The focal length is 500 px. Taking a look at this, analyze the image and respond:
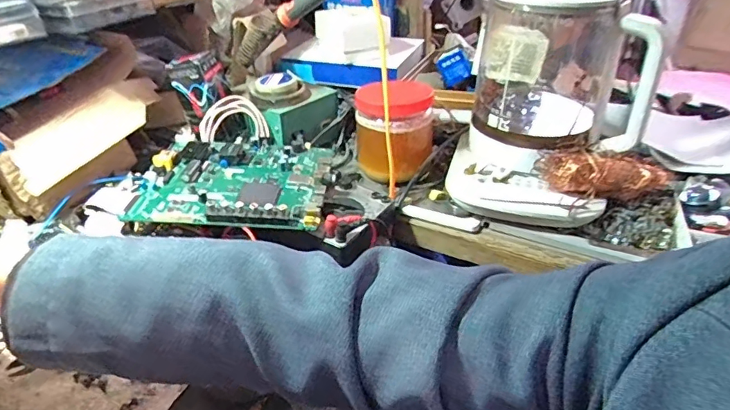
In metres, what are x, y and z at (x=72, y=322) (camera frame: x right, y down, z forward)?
(-0.185, 0.074, 0.313)

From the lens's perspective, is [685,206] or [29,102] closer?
[685,206]

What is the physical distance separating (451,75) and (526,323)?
23.11 inches

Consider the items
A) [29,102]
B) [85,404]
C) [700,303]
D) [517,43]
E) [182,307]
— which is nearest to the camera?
[700,303]

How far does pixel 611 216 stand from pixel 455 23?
42.03 inches

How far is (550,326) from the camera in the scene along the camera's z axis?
244 millimetres

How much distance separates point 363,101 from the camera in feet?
1.927

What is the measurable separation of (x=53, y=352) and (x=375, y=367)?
20.8 centimetres

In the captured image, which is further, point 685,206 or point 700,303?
point 685,206

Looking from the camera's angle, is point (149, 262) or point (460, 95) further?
point (460, 95)

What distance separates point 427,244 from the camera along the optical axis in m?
0.564

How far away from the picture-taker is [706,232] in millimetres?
472

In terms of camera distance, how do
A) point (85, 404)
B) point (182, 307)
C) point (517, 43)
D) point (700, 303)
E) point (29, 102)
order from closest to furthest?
point (700, 303), point (182, 307), point (85, 404), point (29, 102), point (517, 43)

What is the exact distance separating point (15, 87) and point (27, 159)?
0.291ft

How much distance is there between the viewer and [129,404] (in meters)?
0.388

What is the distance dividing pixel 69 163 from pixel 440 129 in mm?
452

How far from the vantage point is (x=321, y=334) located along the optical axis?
27.4 centimetres

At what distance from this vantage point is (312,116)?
679 mm

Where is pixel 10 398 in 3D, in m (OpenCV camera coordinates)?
(-0.282, 0.154, 0.395)

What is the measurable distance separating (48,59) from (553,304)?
620 millimetres

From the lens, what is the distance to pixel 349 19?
2.570 feet

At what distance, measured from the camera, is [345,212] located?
1.714 feet

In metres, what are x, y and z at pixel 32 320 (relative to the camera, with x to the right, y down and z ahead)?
(-0.209, 0.073, 0.313)
